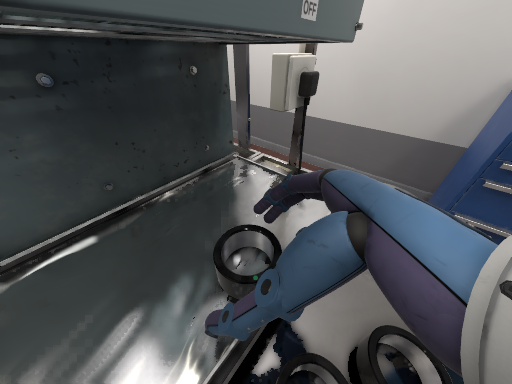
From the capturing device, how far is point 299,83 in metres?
0.332

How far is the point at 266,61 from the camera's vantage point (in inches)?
74.59

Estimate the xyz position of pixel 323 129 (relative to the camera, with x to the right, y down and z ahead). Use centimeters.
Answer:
(68.0, -63.0, 184.5)

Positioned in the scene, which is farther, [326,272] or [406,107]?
[406,107]

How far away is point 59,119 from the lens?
18.5 centimetres

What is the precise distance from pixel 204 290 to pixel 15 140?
0.225 m

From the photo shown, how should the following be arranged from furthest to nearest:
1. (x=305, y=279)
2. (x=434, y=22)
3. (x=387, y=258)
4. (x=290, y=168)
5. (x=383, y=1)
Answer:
(x=383, y=1), (x=434, y=22), (x=290, y=168), (x=305, y=279), (x=387, y=258)

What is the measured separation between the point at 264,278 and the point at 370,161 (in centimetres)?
194.7

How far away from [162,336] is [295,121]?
44.0cm

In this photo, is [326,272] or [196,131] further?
[196,131]

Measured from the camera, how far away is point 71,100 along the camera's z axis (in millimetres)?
186

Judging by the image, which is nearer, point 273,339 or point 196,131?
point 273,339

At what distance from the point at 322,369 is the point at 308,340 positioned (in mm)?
39

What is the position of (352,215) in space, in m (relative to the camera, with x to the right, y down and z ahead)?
(0.044, 0.011, 0.084)

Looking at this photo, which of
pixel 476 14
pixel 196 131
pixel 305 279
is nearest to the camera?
pixel 305 279

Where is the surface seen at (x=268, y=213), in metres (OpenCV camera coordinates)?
(0.015, 0.026, 0.217)

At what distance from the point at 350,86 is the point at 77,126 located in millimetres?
1849

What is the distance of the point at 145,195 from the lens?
0.919ft

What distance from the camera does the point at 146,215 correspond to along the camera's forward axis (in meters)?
0.266

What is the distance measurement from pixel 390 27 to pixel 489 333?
186.6 cm

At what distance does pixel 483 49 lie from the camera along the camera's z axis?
3.443 feet

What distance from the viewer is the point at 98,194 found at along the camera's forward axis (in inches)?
9.34

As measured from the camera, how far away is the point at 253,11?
8.6 centimetres
